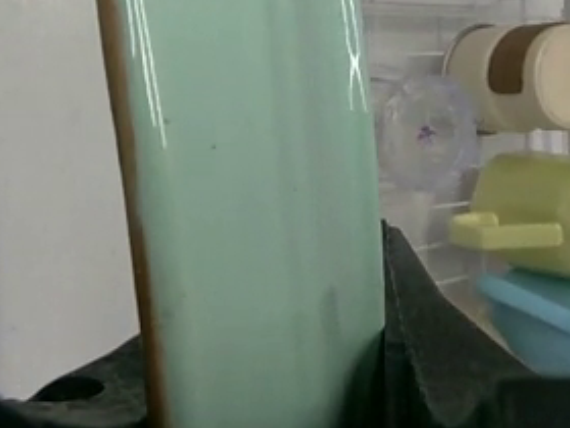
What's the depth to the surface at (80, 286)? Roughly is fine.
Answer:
49 cm
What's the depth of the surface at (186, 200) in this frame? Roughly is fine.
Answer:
8 cm
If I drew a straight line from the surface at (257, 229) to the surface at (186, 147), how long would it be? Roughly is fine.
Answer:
1 cm
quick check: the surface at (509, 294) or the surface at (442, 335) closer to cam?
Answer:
the surface at (442, 335)
